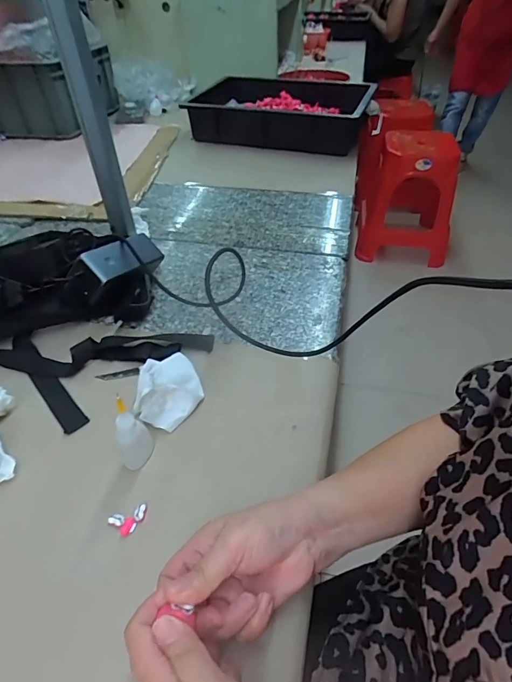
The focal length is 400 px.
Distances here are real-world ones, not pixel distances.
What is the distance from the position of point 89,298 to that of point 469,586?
0.481 m

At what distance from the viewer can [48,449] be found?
40.3 cm

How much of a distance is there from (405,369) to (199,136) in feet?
3.169

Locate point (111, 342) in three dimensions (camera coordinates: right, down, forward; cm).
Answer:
(-18.2, 0.2, 50.3)

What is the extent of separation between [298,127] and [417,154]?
91.2 cm

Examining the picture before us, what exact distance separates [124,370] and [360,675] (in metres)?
0.368

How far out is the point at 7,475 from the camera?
37.1 cm

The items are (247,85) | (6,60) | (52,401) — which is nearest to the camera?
(52,401)

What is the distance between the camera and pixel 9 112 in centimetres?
106.6

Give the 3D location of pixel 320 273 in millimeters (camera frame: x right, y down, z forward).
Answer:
(100, -103, 615)

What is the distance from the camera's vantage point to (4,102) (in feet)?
3.457

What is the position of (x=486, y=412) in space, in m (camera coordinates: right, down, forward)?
(0.183, 0.057, 0.316)

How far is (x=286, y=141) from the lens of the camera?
1041 mm

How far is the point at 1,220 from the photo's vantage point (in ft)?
2.550

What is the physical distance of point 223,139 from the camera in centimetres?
105.6

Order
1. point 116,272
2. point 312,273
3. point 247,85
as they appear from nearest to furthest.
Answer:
point 116,272 < point 312,273 < point 247,85

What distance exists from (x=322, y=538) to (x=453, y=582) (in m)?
0.095

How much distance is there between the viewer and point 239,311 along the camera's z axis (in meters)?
0.559

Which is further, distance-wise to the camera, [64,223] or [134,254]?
[64,223]

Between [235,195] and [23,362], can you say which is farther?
[235,195]

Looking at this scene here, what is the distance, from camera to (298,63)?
183.4 cm

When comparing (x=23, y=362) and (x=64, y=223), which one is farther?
(x=64, y=223)

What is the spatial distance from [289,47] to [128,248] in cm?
168.7
